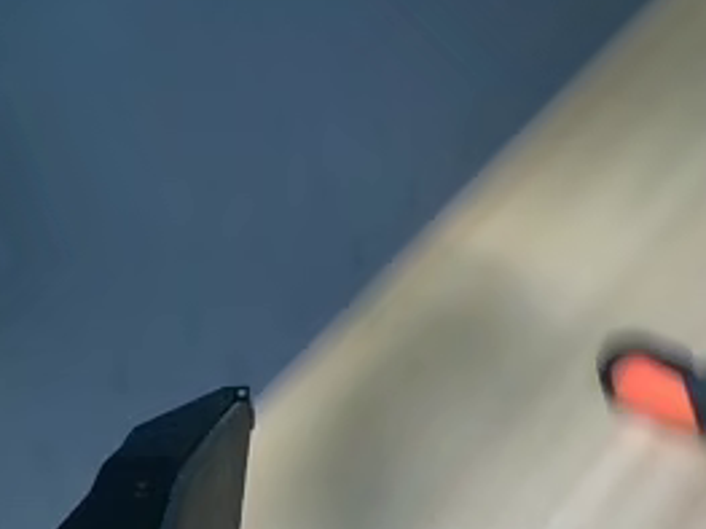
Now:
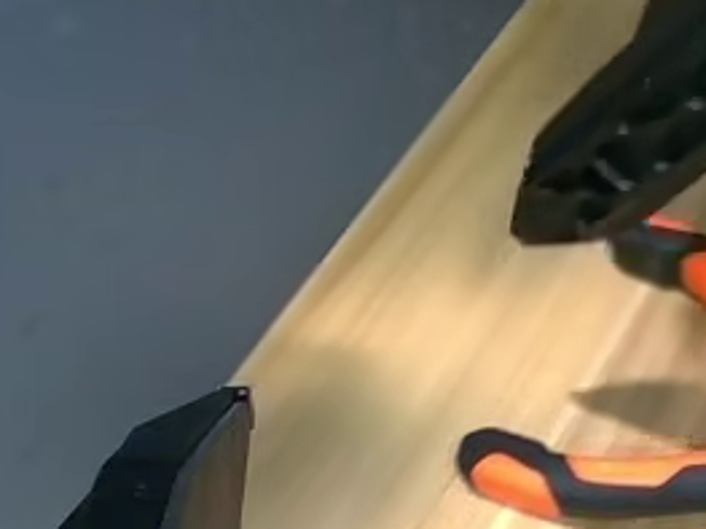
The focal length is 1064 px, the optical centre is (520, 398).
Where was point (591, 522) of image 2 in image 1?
out of view
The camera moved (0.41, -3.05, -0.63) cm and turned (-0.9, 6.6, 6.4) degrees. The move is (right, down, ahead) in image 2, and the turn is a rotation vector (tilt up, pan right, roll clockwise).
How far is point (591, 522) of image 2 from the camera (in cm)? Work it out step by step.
Same point in image 1: out of view, so can't triangulate
Depth by eye: about 27.1 cm
